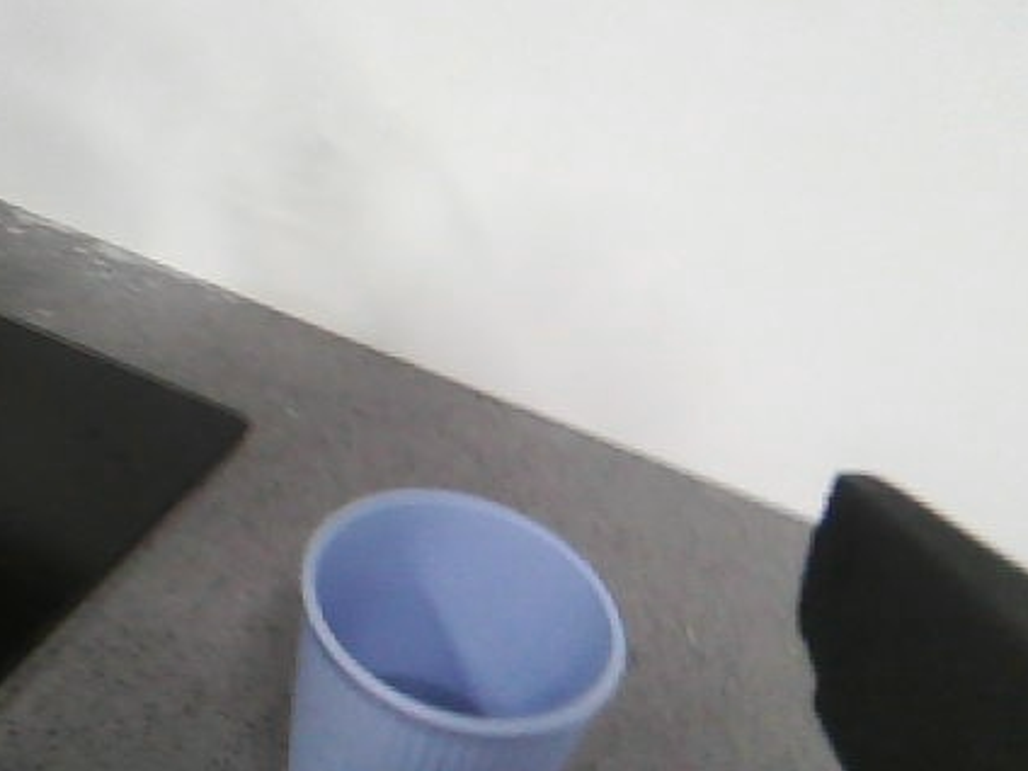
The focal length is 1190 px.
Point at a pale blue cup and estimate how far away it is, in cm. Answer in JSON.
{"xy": [459, 638], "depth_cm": 33.7}
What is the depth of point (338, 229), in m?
0.583
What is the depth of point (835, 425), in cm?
52.3
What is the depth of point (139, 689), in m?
0.384
